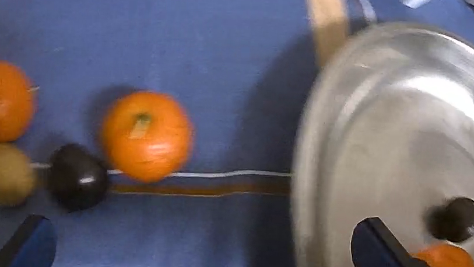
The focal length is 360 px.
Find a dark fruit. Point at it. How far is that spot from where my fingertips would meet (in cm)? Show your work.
Where the fingertips would meet: pixel (198, 204), depth ≈ 13.1 cm
Dark fruit: pixel (79, 176), depth ≈ 13.1 cm
Ahead = object depth - fingertip depth = 13.1 - 13.1 = 0.0 cm
Right of the fingertips ≈ -4.6 cm
Down from the fingertips ≈ -1.0 cm
Straight-line distance = √(ahead² + right² + down²) = √(0.0² + (-4.6)² + (-1.0)²) = 4.7 cm
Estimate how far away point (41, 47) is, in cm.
17.0
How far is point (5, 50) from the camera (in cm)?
16.6
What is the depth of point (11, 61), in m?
0.16
